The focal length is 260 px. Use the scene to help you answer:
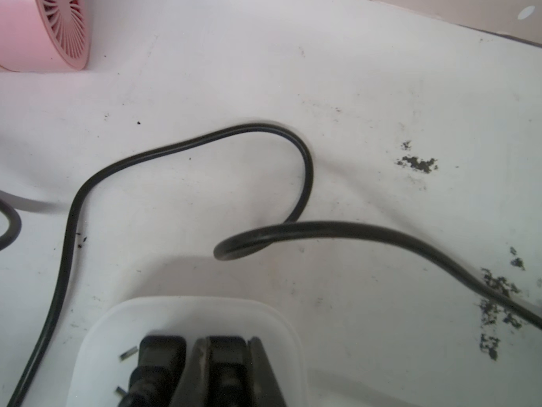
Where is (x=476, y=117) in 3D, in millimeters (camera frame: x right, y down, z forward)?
(152, -61, 228)

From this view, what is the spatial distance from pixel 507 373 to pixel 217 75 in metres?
0.24

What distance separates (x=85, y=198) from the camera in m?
0.14

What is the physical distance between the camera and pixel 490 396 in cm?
16.5

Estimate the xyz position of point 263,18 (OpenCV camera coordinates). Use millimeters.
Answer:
(-8, -139, 213)

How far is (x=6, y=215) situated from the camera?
4.97 inches

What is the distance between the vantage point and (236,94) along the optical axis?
186 mm

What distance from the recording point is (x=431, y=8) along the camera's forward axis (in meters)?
0.28

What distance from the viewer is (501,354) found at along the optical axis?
0.17 meters

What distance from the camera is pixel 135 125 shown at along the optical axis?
16.1cm

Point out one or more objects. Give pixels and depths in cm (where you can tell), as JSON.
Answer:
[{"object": "black plug", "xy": [226, 356], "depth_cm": 8.5}, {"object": "white power strip", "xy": [192, 320]}]

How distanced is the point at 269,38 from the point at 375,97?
9.0 cm

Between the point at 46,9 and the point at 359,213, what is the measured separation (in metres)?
0.21

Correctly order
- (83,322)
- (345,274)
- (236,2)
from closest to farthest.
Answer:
(83,322) < (345,274) < (236,2)

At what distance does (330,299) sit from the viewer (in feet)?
0.52

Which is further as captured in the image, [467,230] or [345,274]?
[467,230]

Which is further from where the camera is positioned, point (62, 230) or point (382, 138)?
point (382, 138)

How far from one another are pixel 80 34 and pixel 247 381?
0.21 m
